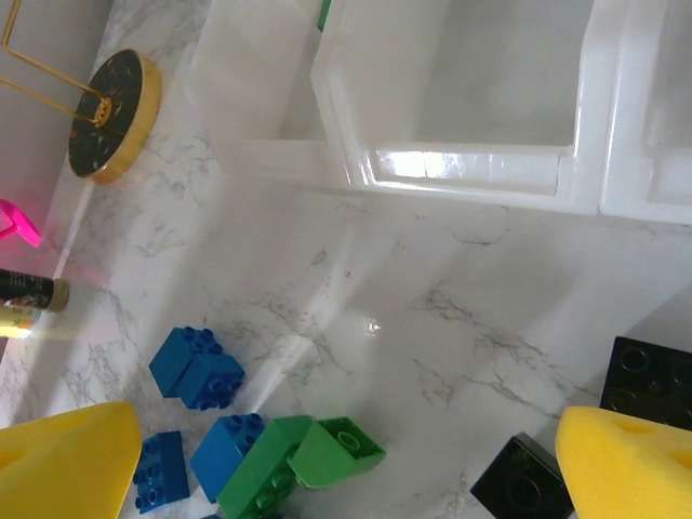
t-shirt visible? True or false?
False
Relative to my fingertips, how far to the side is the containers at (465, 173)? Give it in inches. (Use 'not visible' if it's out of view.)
2.1 inches right
